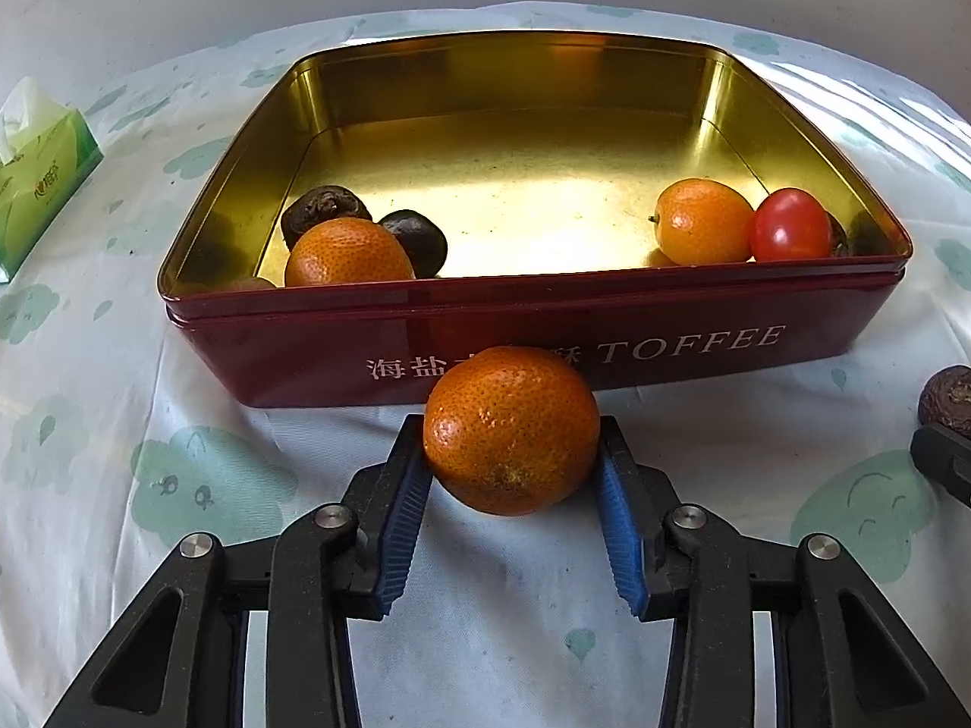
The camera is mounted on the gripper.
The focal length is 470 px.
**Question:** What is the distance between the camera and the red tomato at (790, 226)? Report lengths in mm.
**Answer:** around 124 mm

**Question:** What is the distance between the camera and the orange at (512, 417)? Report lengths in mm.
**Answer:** around 94 mm

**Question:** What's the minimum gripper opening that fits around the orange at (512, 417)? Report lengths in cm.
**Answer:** around 3.9 cm

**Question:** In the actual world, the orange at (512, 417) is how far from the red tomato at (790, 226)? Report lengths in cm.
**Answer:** around 10.3 cm

